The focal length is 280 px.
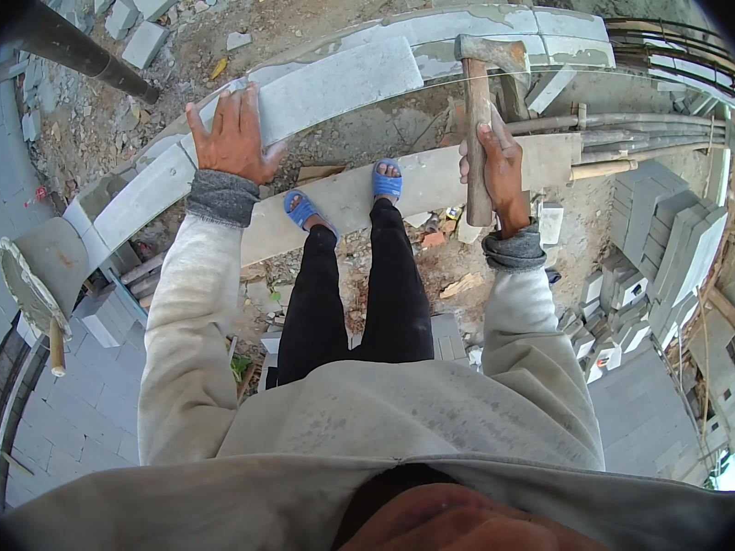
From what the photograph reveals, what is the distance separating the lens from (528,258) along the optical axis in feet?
1.104

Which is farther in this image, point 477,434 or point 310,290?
point 310,290

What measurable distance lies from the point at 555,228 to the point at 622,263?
0.942 m

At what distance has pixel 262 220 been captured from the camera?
1.158 m

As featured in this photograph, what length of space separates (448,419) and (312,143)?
1336mm

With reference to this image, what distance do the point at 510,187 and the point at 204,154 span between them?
0.373 meters

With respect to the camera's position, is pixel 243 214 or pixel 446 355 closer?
pixel 243 214

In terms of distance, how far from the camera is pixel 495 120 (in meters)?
0.316

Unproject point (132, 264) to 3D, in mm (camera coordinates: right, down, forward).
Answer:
(-1643, -94, 1465)

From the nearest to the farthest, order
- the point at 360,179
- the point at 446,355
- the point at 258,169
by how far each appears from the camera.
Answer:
1. the point at 258,169
2. the point at 360,179
3. the point at 446,355

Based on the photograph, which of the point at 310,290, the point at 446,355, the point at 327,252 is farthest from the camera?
the point at 446,355

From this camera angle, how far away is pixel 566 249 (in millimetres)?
1735

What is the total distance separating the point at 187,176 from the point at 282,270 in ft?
4.792

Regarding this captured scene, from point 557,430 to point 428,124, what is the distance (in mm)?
1364

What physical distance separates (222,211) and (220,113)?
12.2 cm

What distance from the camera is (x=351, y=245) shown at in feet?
5.490

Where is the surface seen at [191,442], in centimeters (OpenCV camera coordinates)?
(-16.0, 14.9, 18.5)

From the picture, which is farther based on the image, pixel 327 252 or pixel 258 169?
pixel 327 252

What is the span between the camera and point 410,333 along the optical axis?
1.869 ft

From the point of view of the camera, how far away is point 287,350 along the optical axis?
0.593 metres

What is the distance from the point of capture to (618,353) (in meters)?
2.005

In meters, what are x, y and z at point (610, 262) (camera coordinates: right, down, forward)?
(2.097, -0.130, 1.770)

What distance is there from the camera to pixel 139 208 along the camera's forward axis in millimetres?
336
